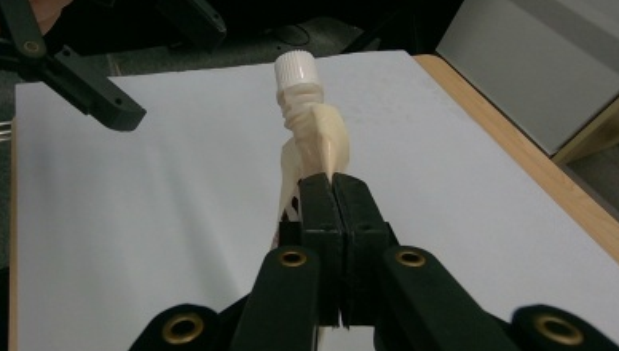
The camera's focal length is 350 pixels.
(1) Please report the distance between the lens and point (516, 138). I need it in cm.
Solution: 48.5 centimetres
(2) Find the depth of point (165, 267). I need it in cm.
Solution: 26.2 centimetres
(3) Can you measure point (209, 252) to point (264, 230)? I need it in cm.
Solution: 4.9 centimetres
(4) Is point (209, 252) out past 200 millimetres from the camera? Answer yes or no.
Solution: yes
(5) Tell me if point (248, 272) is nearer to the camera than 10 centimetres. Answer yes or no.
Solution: no
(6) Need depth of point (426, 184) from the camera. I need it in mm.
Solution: 371 millimetres
